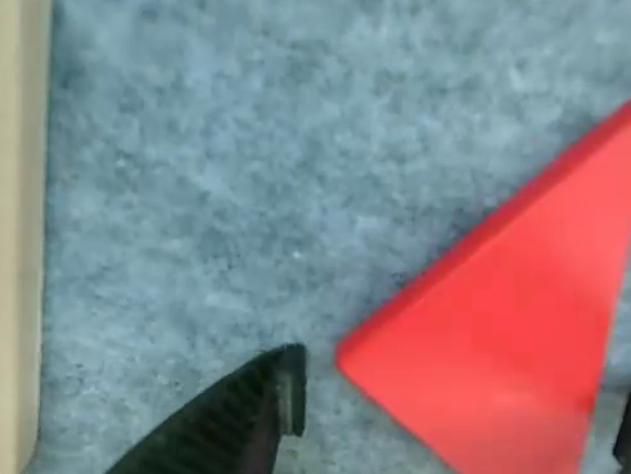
> How far back from the lens is the surface at <10, 98>?
(a) 7 inches (b) 2 inches (c) 4 inches (d) 14 inches
(c) 4 inches
> Estimate the camera's range to the surface at <240, 39>.
(a) 3 inches (b) 4 inches (c) 6 inches (d) 9 inches
(b) 4 inches
> The surface at <608, 271> is how far from the camera?
(a) 8 inches (b) 2 inches (c) 4 inches (d) 1 inch
(c) 4 inches
> From the camera, how far is the surface at <584, 28>?
(a) 2 inches (b) 4 inches
(b) 4 inches
